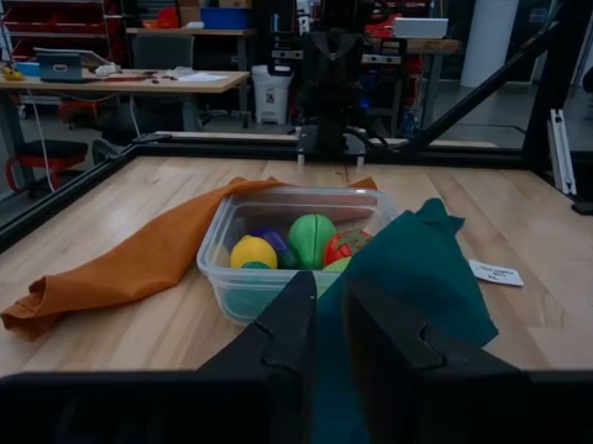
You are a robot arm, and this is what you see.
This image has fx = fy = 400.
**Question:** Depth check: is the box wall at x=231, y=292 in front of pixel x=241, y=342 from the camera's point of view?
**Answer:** no

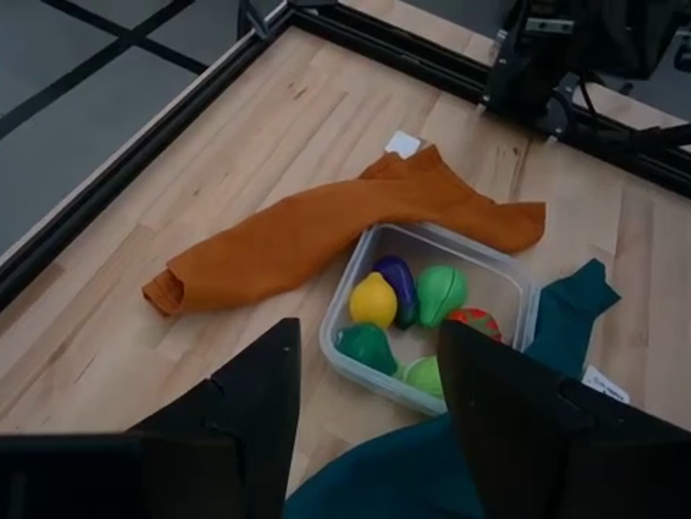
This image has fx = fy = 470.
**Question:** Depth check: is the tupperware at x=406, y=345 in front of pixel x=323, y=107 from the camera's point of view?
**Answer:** yes

